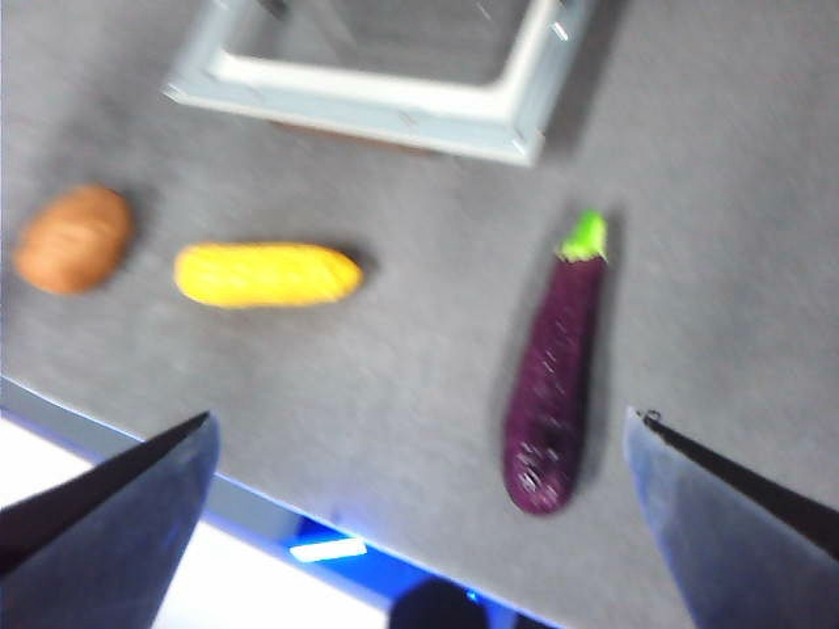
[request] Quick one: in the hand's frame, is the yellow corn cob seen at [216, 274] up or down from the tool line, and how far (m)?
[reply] Down by 0.047 metres.
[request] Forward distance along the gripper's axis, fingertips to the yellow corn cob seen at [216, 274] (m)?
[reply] Approx. 0.263 metres.
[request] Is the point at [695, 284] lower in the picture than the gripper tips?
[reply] No.
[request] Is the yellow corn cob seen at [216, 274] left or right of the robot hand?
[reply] Left.
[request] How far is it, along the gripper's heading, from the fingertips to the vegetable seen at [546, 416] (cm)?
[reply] Approx. 15.9 centimetres.
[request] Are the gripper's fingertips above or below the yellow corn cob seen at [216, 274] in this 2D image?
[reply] Below.
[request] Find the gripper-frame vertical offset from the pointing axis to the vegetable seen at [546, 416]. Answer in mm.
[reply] Down by 94 millimetres.
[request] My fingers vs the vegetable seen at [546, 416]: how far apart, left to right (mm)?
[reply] Right by 62 millimetres.
